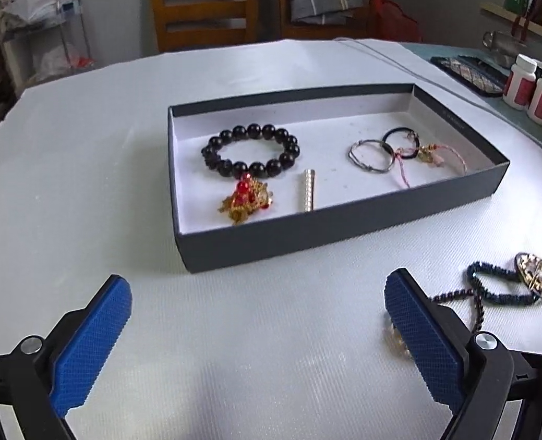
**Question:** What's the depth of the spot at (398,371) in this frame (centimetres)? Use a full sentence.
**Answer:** The distance between the lens and the spot at (398,371) is 16.4cm.

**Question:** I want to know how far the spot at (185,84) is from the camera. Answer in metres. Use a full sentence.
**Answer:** The spot at (185,84) has a depth from the camera of 0.422m.

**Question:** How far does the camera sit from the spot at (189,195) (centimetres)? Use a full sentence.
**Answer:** The spot at (189,195) appears at a camera distance of 26.1cm.

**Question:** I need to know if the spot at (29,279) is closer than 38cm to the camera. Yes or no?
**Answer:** Yes.

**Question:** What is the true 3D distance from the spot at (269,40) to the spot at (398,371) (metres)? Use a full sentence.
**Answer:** The estimated distance from the spot at (398,371) to the spot at (269,40) is 1.254m.

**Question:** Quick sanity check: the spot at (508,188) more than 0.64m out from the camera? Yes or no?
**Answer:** No.

